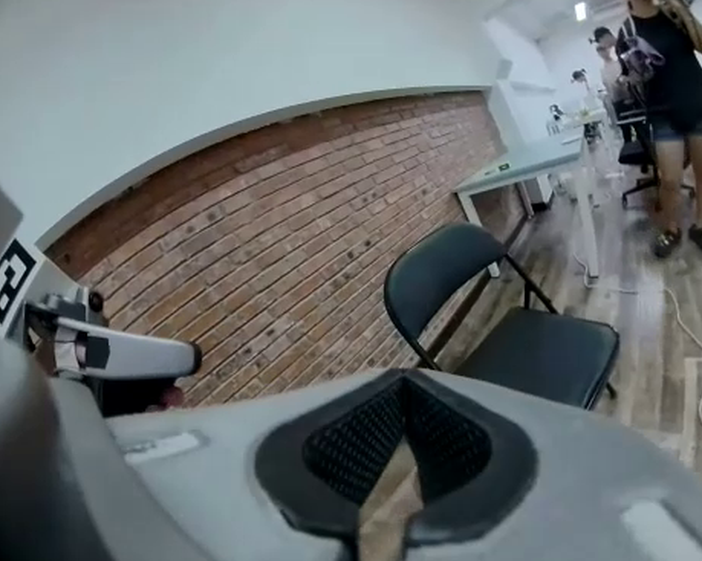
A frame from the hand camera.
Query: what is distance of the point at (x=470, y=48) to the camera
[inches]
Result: 53.0
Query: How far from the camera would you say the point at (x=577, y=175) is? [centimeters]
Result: 69.5
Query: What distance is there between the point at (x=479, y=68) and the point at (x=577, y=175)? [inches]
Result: 65.2
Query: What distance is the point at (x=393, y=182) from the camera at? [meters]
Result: 1.134
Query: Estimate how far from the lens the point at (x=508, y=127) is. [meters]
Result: 1.638
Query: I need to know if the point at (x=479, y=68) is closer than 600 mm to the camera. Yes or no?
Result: no
